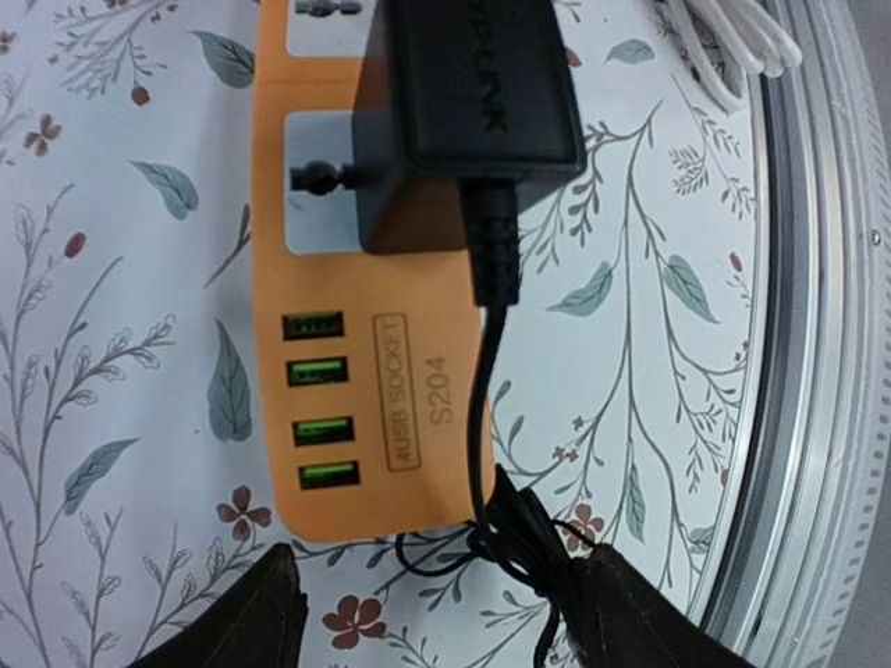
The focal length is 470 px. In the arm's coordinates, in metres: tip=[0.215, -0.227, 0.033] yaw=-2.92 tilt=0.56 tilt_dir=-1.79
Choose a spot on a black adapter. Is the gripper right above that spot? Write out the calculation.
Black adapter: at (465, 100)
Going straight down, the gripper lands at: (410, 520)
Error right in the image ≈ -0.009 m (measured in the arm's xy plane; from this camera angle, the point appears right of the landing spot)
Error up in the image ≈ 0.077 m
Image right, in the arm's axes = (cos(yaw), sin(yaw)) = (cos(-2.92), sin(-2.92)) = (-0.976, -0.220)
Image up, in the arm's axes = (-sin(yaw), cos(yaw)) = (0.220, -0.976)
Move = error right × image right + error up × image up = -0.009 × (-0.976, -0.220) + 0.077 × (0.220, -0.976) = (0.026, -0.073) m
Target = tip + move = (0.215, -0.227) + (0.026, -0.073) = (0.241, -0.300) m
Distance to move = √(0.026² + (-0.073)²) = 0.077 m
Lined up (within 0.02 m)? 0.077 ≥ 0.02, so no
